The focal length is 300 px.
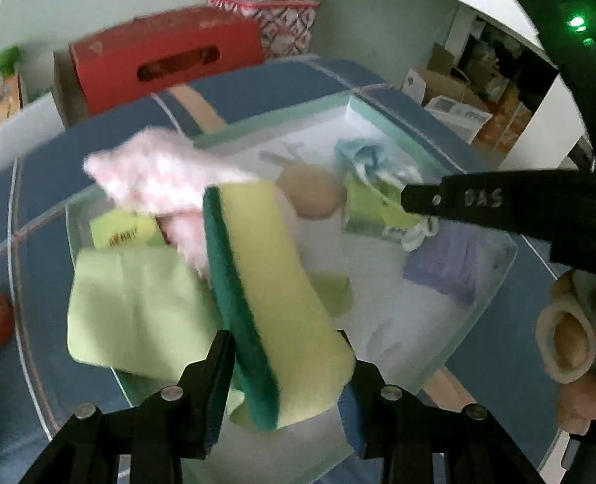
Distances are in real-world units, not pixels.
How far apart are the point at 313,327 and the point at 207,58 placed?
0.499m

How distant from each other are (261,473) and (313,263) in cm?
14.0

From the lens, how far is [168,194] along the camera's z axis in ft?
0.538

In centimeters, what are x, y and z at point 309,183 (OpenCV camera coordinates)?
(0.9, -4.5, 22.7)

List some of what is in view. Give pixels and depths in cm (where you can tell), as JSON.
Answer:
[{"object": "green cloth", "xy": [136, 308], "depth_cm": 14.4}, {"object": "pale green tray", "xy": [496, 279]}]

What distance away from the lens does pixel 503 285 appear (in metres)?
0.225

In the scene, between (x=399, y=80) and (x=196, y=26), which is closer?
(x=196, y=26)

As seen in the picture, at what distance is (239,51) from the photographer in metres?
0.451

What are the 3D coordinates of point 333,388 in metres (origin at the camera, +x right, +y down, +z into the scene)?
(0.013, 0.052, 0.096)

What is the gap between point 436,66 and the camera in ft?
4.157

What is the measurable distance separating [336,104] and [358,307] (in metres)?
0.214

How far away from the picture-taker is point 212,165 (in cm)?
17.1

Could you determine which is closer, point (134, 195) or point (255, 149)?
point (134, 195)

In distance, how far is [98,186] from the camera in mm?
179

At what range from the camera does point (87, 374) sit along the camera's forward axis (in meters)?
0.136

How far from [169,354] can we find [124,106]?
32.0cm

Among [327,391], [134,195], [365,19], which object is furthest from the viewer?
[365,19]

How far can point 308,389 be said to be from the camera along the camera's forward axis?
96 mm
